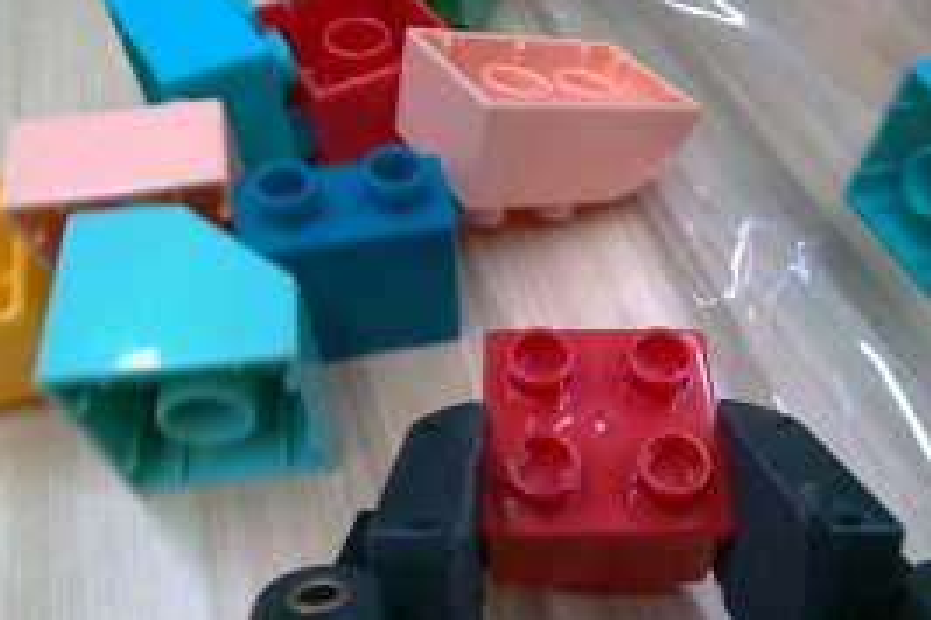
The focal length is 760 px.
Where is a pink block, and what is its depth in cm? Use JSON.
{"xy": [551, 103], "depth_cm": 12.4}
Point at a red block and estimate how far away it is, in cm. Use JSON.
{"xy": [603, 450], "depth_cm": 9.4}
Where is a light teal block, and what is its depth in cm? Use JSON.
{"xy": [183, 348], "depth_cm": 9.5}
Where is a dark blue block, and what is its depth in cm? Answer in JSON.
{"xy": [355, 236], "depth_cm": 11.0}
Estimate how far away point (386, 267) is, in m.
0.12
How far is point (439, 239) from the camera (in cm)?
11.5
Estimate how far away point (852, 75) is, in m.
0.18
